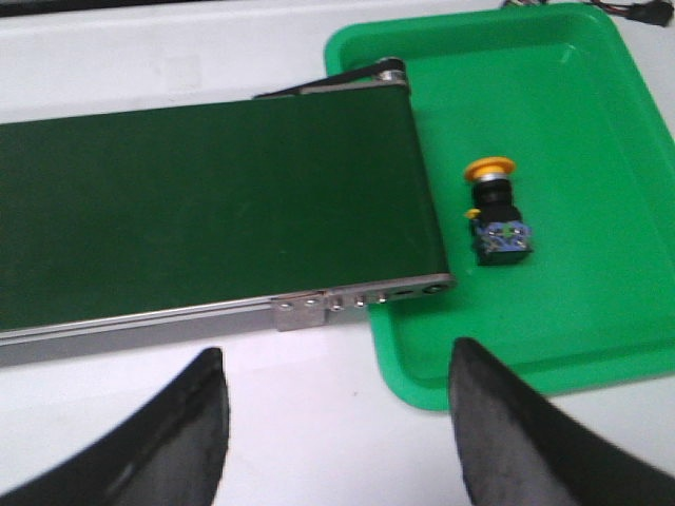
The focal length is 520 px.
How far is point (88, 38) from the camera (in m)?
0.461
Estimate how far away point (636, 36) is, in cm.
49.4
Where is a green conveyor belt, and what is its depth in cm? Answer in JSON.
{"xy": [201, 205], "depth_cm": 32.5}
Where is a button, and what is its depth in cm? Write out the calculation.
Pixel: (497, 211)
Endpoints: (485, 158), (506, 265)
Size in the image = √((506 − 485)² + (265 − 158)²) = 109 px
Real size ≈ 8.0 cm
Distance = focal length × real size / size in the image = 520 × 8.0 / 109 = 38.2 cm
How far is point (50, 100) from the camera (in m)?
0.430
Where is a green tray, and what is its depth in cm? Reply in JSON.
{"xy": [592, 328], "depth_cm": 36.9}
